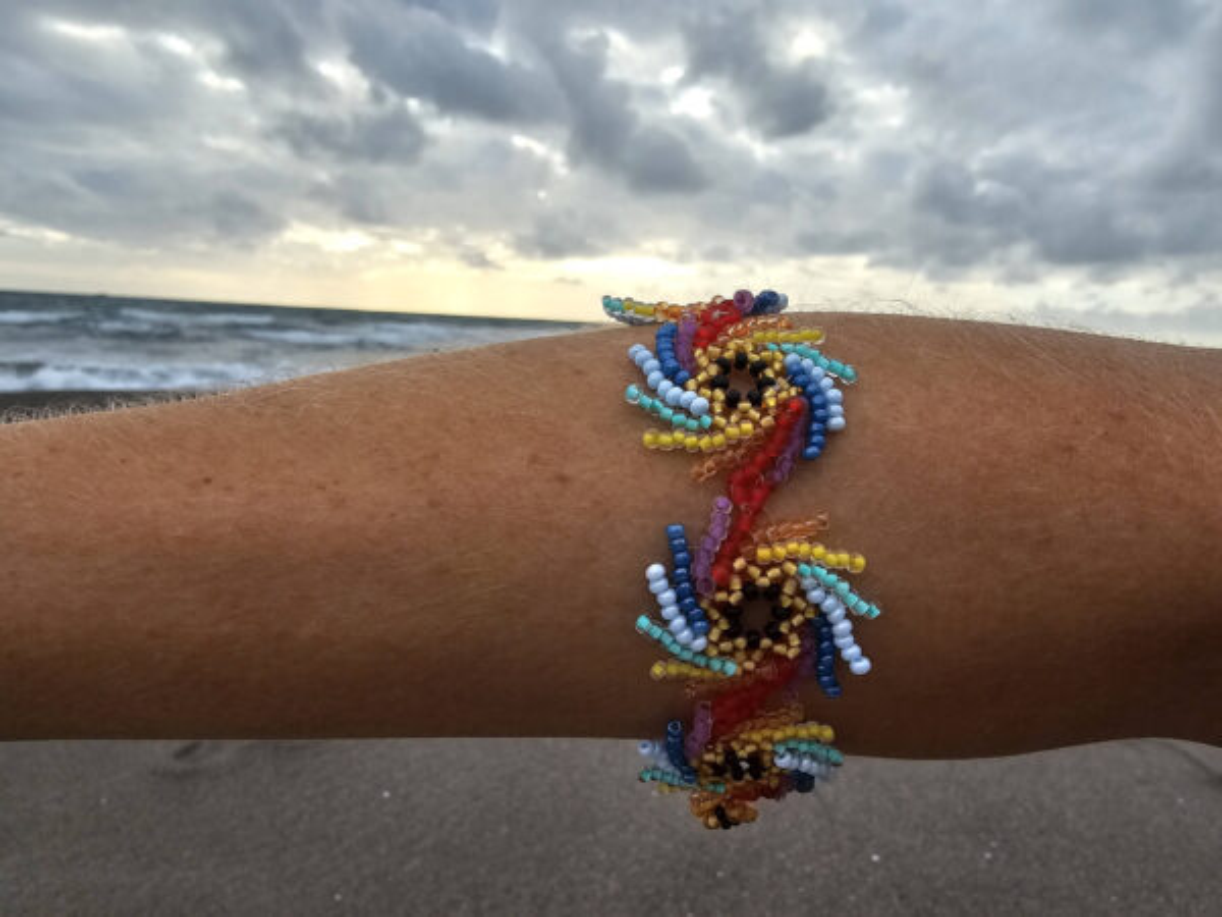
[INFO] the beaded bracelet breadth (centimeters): 3
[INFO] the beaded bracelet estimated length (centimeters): 7
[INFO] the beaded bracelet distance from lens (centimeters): 20
